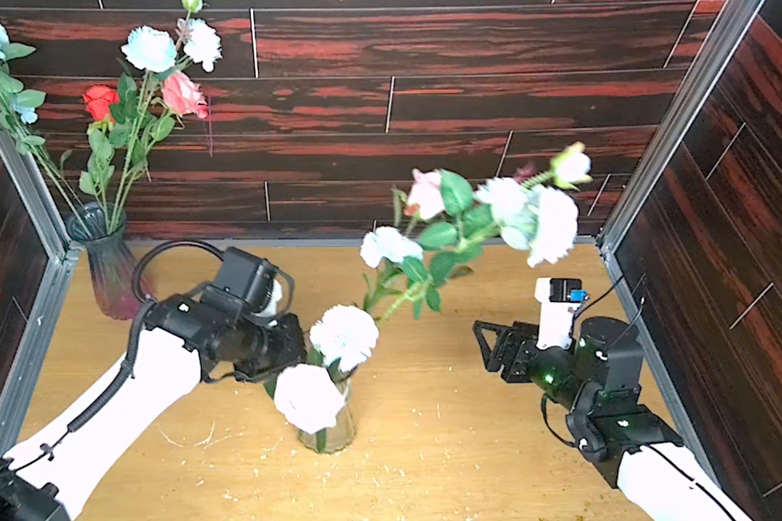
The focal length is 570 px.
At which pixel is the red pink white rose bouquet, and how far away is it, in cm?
(156, 88), 85.9 cm
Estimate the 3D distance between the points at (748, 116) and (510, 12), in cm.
39.4
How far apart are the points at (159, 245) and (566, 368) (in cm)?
53.6
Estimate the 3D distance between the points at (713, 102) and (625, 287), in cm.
39.8
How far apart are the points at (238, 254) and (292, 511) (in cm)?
44.5
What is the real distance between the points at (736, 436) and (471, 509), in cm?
43.8
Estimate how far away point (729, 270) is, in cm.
90.1
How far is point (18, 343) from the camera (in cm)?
111.7
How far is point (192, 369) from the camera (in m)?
0.549
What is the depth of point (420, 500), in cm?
88.5
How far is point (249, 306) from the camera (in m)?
0.638
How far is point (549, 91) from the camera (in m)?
0.973
